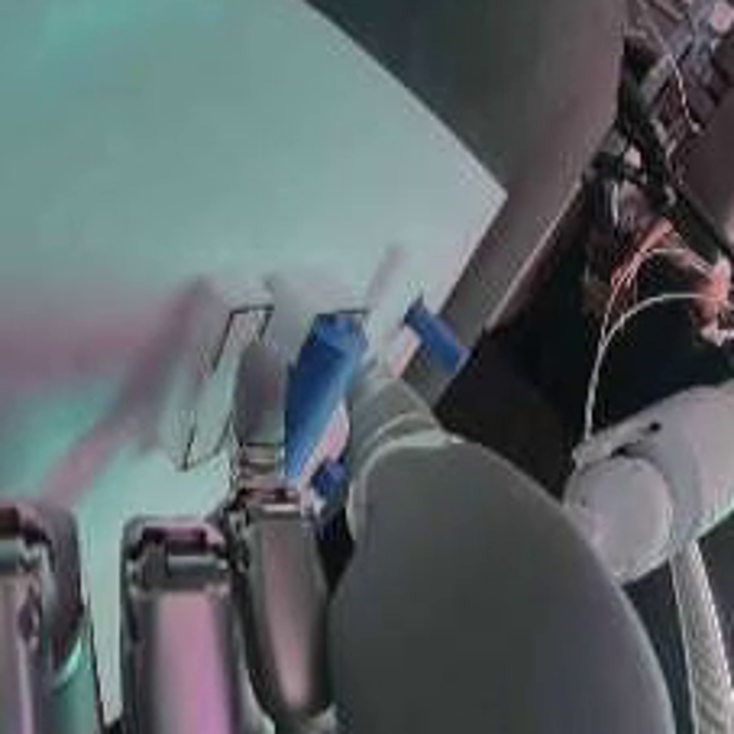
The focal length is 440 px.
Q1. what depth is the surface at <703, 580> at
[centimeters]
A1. 234.9

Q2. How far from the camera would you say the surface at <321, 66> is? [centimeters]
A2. 10.8

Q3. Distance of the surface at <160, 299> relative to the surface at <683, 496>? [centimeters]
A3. 40.4

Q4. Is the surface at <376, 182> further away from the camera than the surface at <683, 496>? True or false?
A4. False.

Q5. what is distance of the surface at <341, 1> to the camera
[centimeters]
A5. 10.0

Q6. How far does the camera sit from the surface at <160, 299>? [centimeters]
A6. 10.5

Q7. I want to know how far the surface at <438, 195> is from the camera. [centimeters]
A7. 21.8

